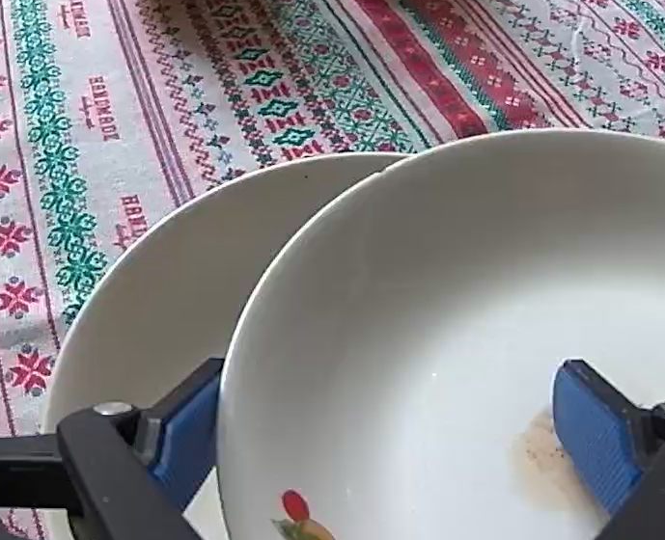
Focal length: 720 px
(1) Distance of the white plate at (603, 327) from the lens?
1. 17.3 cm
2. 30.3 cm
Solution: 1. 17.3 cm
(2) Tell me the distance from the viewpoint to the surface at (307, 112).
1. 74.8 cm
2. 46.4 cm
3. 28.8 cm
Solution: 3. 28.8 cm
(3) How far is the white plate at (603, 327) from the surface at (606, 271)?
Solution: 1.7 cm
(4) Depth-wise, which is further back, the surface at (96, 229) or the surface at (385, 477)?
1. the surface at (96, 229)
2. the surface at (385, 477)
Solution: 1. the surface at (96, 229)
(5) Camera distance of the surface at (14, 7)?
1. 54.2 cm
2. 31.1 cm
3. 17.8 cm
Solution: 2. 31.1 cm
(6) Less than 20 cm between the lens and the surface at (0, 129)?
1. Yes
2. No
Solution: 2. No
